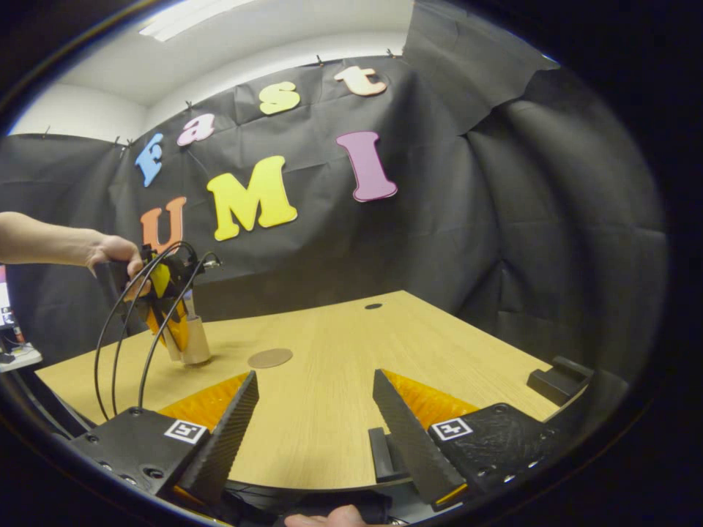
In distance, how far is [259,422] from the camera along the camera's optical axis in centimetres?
18.6

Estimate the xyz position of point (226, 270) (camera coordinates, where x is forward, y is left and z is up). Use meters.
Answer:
(0.806, 0.477, -0.028)

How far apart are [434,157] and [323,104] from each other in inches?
21.24

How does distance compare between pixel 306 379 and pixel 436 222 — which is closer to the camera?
pixel 306 379

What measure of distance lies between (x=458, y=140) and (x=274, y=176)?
72.6 centimetres

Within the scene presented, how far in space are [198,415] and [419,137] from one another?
0.965m

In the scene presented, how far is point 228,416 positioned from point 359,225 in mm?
730

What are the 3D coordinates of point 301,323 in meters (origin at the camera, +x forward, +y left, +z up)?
(0.609, 0.134, -0.188)

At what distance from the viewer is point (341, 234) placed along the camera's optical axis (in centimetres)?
77.2

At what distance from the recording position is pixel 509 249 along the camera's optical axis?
2.115 ft

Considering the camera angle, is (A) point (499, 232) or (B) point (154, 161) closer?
(A) point (499, 232)

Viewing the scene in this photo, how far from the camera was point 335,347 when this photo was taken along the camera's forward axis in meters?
0.402

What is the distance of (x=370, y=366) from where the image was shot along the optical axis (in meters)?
0.306

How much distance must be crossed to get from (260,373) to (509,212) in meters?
0.820

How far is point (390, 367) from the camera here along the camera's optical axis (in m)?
0.289

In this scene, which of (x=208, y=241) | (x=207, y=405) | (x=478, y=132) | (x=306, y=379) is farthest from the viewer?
(x=208, y=241)

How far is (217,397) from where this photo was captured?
90mm

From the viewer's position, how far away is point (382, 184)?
2.422 feet

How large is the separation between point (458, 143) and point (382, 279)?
2.156 ft

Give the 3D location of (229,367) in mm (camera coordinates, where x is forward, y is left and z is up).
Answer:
(347, 217, -219)

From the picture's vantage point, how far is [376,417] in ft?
0.604

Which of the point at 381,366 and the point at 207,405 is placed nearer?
the point at 207,405

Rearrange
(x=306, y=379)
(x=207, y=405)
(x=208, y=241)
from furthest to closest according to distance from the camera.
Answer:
(x=208, y=241) > (x=306, y=379) > (x=207, y=405)
